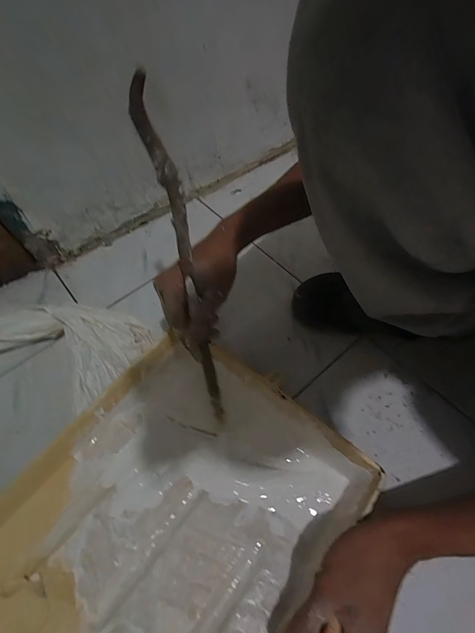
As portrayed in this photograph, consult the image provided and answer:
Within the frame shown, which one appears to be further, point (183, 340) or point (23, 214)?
point (23, 214)

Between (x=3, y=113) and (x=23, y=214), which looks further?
(x=23, y=214)

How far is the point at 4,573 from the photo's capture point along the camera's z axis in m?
0.309

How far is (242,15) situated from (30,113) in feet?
1.042

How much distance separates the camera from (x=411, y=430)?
1.308ft

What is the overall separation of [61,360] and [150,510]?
27.0 cm

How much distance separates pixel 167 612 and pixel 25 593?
136mm

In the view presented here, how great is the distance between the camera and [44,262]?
557 millimetres

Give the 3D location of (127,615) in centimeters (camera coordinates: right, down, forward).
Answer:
(-10.1, 27.4, 29.3)

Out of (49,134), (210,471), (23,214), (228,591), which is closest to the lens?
(228,591)

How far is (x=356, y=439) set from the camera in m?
0.393

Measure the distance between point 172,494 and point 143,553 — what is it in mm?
56

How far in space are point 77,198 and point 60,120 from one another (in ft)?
0.366

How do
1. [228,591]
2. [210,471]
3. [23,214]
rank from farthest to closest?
[23,214] > [210,471] > [228,591]

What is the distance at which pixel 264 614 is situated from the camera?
11.41 inches

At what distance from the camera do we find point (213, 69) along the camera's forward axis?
1.631 ft

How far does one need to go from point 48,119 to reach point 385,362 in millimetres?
560

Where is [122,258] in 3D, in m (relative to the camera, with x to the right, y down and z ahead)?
(-0.208, -0.104, 0.577)

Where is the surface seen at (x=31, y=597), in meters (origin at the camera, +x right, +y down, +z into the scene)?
(-0.193, 0.264, 0.299)

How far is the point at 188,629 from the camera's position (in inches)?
11.29

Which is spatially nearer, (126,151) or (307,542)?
(307,542)

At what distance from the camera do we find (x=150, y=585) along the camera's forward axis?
30.5cm

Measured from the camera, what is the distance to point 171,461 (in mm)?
370
